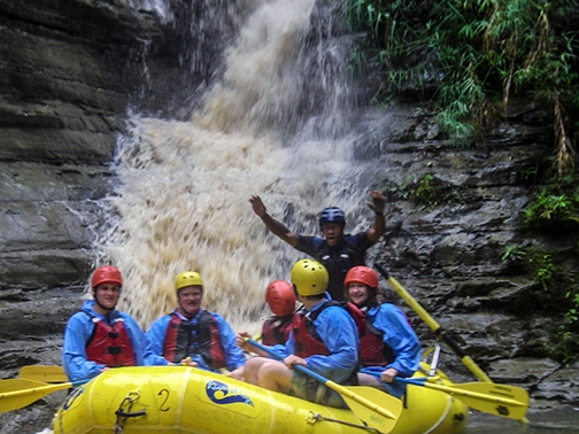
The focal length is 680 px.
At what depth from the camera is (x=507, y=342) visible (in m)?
6.77

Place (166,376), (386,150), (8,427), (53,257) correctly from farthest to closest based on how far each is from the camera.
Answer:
(386,150)
(53,257)
(8,427)
(166,376)

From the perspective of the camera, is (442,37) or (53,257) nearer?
(53,257)

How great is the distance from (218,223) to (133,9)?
3.75 meters

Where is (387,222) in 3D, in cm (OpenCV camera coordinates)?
(113, 6, 800)

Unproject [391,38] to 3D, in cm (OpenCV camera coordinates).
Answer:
(136, -241, 945)

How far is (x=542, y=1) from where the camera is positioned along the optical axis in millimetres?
8494

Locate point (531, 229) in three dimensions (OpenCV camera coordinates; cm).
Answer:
(256, 14, 743)

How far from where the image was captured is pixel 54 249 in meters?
7.42

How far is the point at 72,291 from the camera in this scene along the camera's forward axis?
23.8 feet

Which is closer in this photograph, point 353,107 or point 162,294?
point 162,294

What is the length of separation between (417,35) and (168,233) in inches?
171

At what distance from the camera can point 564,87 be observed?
8.32 meters

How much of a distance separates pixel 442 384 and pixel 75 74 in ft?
21.7

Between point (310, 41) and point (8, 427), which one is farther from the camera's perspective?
point (310, 41)

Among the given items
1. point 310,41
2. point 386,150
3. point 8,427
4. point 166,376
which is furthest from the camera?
point 310,41

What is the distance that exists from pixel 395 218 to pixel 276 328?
3.23 m

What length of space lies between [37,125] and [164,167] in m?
1.78

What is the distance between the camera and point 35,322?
6600 millimetres

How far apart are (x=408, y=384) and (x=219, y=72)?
7078 mm

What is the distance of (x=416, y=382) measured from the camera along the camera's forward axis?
4.88 metres

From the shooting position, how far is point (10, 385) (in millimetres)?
4579

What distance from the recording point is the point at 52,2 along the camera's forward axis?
9.05m
